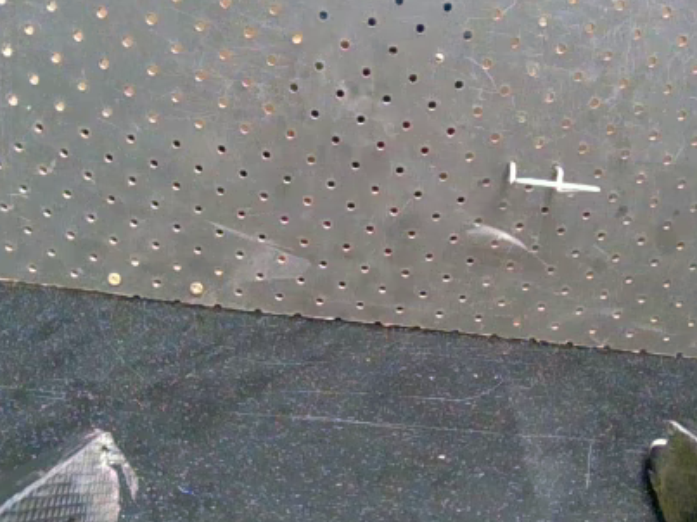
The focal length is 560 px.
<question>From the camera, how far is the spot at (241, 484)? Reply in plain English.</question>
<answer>The spot at (241, 484) sits about 268mm away.</answer>
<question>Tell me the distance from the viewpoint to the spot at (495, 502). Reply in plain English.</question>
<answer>Looks like 273mm.</answer>
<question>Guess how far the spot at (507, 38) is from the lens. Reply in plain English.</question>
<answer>302mm or so.</answer>
